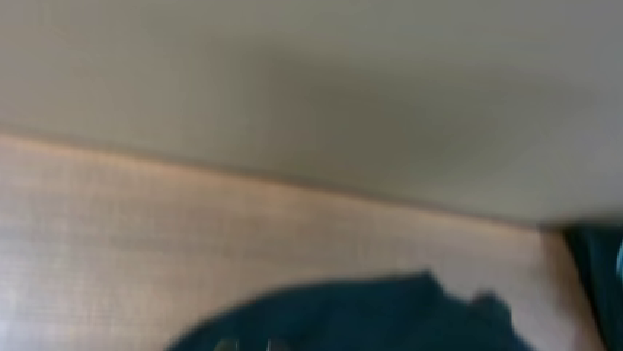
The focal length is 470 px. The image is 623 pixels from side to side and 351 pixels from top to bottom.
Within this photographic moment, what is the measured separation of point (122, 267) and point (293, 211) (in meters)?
0.19

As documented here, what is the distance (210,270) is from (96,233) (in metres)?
0.11

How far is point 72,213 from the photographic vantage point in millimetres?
429

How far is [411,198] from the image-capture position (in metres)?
0.58

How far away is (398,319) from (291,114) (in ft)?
0.78

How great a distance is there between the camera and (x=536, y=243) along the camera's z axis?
634 mm

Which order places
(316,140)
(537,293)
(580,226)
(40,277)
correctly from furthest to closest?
1. (580,226)
2. (537,293)
3. (316,140)
4. (40,277)

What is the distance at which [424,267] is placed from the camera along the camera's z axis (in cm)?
55.0

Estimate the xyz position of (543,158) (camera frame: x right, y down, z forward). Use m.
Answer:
(0.233, -0.017, 0.508)

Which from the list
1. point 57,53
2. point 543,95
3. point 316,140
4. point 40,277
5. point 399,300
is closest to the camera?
point 57,53

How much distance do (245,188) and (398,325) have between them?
0.702 ft

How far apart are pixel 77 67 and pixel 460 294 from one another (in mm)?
458

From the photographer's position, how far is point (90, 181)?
45.2 cm

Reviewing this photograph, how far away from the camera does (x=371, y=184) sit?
54.7 centimetres

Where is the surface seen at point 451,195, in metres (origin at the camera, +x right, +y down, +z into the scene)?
(0.163, 0.025, 0.576)

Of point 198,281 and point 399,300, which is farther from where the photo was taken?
point 399,300

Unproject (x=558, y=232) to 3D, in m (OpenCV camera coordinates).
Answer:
(0.323, 0.076, 0.660)

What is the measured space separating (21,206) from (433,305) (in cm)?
42.9

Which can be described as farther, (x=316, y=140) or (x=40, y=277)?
(x=316, y=140)

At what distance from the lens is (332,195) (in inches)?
21.78

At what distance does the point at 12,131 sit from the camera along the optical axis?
17.31 inches

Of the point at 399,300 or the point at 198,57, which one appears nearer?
the point at 198,57

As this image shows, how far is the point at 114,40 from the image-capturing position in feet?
1.14
